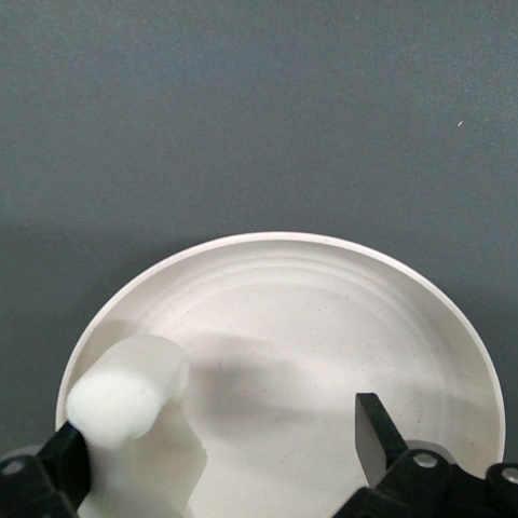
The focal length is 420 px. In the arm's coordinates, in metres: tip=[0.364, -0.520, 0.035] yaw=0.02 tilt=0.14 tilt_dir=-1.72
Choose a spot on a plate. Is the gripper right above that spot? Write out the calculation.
Plate: pixel (292, 323)
Where the gripper would land: (241, 374)
Gap right in the picture ≈ 0.026 m
Gap up in the picture ≈ 0.025 m
Picture right, in the arm's axes = (cos(yaw), sin(yaw)) = (cos(0.02), sin(0.02)) = (1.000, 0.020)
Picture up, in the arm's axes = (-sin(yaw), cos(yaw)) = (-0.020, 1.000)
Move = gap right × picture right + gap up × picture up = 0.026 × (1.000, 0.020) + 0.025 × (-0.020, 1.000) = (0.025, 0.026) m
New position = tip + move = (0.364, -0.520) + (0.025, 0.026) = (0.389, -0.494) m
Length of the move = √(0.025² + 0.026²) = 0.036 m
Lined up (within 0.02 m)? 0.036 ≥ 0.02, so no
